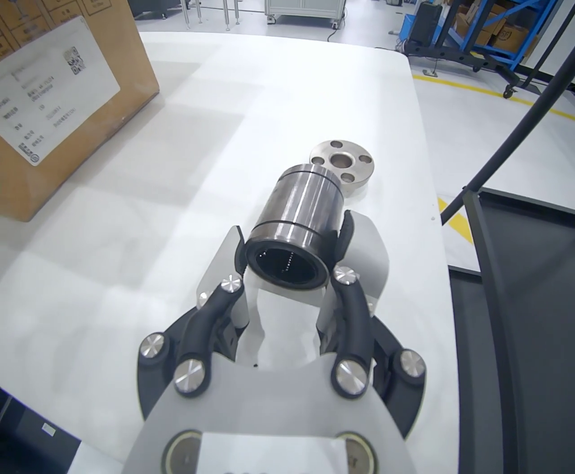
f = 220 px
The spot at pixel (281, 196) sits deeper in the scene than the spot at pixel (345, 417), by 6.8 cm.
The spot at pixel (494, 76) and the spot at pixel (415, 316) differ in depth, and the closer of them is the spot at pixel (415, 316).
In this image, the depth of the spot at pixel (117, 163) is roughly 22.1 cm.
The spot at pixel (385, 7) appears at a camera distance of 324.4 cm.
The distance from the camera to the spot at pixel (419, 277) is 15.6 cm.
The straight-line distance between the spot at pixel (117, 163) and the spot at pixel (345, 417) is 27.8 cm.
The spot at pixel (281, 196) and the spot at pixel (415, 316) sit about 12.3 cm from each other.
